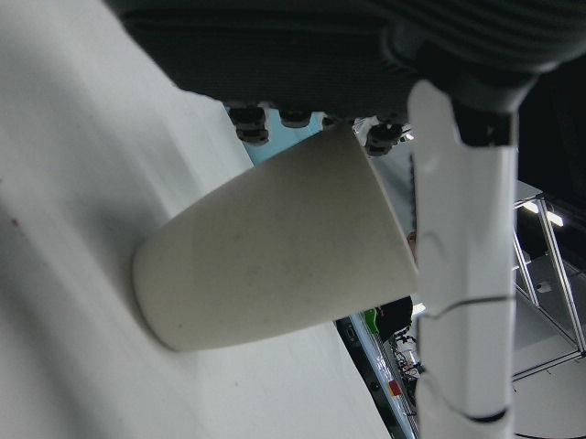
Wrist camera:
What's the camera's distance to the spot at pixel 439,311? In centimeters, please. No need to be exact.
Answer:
12 cm
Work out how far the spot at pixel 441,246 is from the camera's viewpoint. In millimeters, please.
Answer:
101 mm
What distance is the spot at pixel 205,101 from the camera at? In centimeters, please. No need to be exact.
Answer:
45 cm
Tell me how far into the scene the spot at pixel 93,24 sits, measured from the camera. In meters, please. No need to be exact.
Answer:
0.26 m
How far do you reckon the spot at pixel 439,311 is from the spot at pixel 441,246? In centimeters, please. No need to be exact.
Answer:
3 cm
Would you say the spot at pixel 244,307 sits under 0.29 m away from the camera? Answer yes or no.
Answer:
Yes
